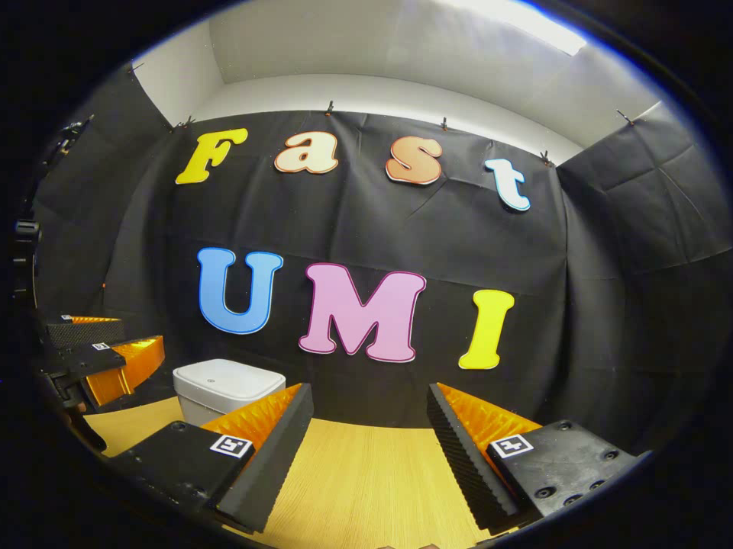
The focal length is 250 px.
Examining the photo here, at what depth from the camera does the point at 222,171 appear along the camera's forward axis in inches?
27.90

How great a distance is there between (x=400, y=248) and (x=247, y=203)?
0.54 m

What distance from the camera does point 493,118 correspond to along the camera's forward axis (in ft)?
3.48

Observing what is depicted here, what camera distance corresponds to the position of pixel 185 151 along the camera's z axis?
2.343 ft

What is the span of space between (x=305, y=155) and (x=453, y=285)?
0.73 m

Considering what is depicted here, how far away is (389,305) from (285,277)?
32.5 cm

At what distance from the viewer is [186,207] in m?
0.67

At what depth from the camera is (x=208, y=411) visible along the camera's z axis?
0.29m

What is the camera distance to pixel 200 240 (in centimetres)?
66.7

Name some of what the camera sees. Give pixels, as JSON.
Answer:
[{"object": "wooden desktop", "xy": [362, 480]}]

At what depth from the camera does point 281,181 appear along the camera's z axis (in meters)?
0.75

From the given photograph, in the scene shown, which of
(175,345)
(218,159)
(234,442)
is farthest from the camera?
(218,159)

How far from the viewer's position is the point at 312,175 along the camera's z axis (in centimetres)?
76.2

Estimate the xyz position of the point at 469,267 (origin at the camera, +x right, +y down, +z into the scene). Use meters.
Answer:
(0.330, -0.028, 0.736)

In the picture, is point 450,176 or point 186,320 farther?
point 450,176

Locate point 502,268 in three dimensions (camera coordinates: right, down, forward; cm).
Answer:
(46.3, -2.8, 74.3)

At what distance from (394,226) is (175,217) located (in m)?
0.79

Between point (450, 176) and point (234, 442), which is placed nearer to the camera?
point (234, 442)
